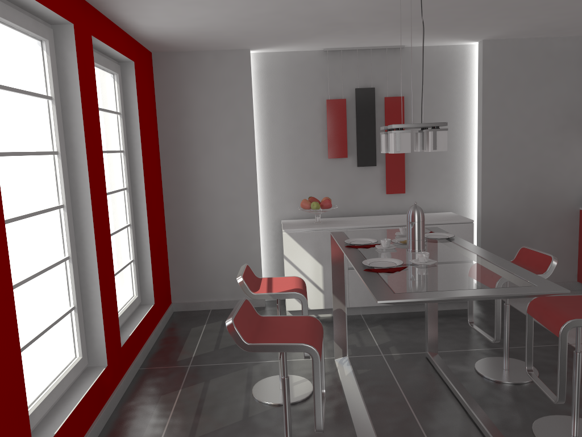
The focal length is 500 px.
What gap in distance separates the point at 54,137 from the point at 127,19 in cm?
124

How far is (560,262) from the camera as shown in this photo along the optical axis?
17.5 ft

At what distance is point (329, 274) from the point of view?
4769 mm

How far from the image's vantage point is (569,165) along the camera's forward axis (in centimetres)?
518

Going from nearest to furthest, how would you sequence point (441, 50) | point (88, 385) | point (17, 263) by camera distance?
point (17, 263), point (88, 385), point (441, 50)

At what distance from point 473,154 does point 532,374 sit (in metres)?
2.98

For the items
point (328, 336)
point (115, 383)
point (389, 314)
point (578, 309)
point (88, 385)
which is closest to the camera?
point (578, 309)

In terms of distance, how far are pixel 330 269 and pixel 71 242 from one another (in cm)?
245

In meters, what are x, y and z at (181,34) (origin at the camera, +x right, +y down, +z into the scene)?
(-0.91, -1.53, 4.19)

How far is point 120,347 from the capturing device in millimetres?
3519

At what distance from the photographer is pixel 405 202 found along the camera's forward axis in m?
5.39

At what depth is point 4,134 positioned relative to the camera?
2365 millimetres

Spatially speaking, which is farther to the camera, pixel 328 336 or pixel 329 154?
pixel 329 154

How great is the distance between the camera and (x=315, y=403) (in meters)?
2.34

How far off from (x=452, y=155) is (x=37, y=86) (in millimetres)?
4041

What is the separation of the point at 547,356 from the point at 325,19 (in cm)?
306

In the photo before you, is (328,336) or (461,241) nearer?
(461,241)

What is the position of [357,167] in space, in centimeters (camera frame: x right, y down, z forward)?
(71, -54, 532)

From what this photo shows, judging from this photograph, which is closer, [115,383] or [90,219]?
[90,219]

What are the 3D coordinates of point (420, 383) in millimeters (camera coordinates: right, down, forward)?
(884, 1125, 3447)

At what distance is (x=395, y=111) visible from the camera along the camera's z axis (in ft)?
17.0

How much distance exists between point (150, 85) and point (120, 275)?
1884mm

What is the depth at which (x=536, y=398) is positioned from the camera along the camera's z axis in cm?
318
